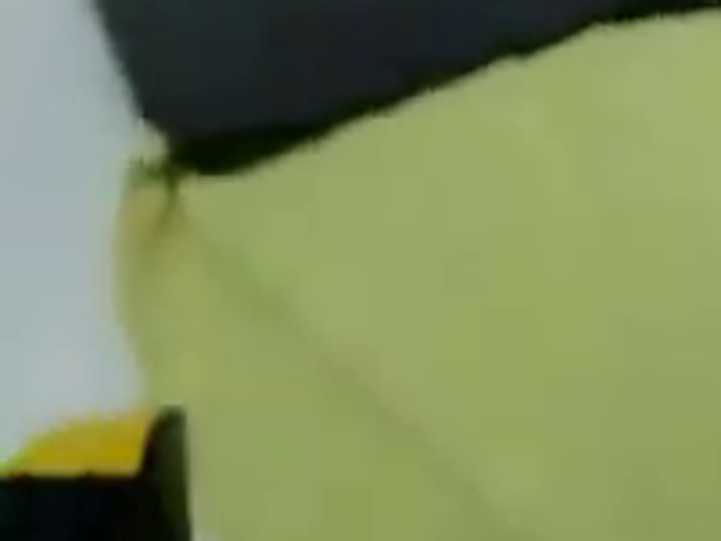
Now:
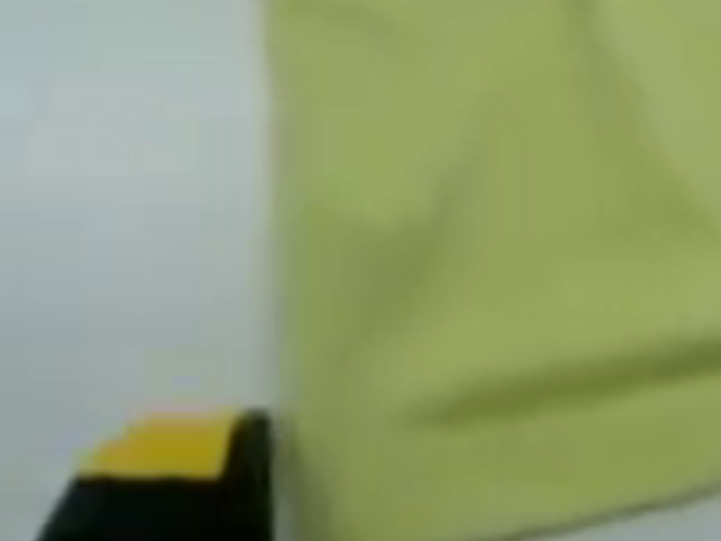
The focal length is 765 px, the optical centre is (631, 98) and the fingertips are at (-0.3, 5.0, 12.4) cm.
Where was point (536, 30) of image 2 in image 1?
[436, 513]
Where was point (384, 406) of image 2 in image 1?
out of view
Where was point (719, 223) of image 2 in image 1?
out of view
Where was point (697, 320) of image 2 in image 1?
out of view
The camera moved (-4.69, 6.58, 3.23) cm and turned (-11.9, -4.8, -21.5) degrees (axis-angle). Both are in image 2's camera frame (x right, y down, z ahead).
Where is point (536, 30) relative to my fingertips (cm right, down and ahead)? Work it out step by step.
In image 1: (436, 513)
Lens distortion: too large to triangulate
Depth by eye ≈ 17.3 cm
Right of the camera = (x - centre x) · depth / focal length = (536 - 631) · 17.3 / 765 = -2.1 cm
Down from the camera = (y - centre y) · depth / focal length = (30 - 98) · 17.3 / 765 = -1.5 cm
Offset = (right, down, depth) - fingertips = (-2.1, -1.5, 17.3) - (-0.3, 5.0, 12.4) = (-1.8, -6.5, 4.9) cm
Would closing now pinch that exact spot? no
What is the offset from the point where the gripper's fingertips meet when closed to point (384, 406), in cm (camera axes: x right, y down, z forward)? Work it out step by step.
In image 1: out of view, so can't triangulate
Depth by eye ≈ 12.6 cm
Right of the camera ≈ -4.5 cm
Down from the camera ≈ 5.6 cm
Offset = (right, down, depth) - fingertips = (-4.5, 5.6, 12.6) - (-0.3, 5.0, 12.4) = (-4.2, 0.6, 0.2) cm
Would closing now pinch that exact spot? maybe
